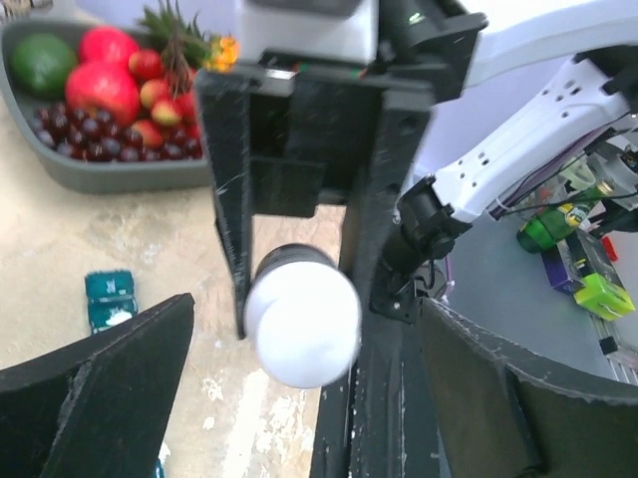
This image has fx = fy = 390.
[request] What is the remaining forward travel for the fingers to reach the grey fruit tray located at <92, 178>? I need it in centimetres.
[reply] 23.6 cm
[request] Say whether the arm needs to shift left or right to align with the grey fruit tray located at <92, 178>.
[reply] left
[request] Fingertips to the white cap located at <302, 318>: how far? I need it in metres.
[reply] 0.006 m
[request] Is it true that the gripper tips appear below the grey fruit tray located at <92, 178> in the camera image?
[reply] yes
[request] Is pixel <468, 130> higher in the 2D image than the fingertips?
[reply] yes
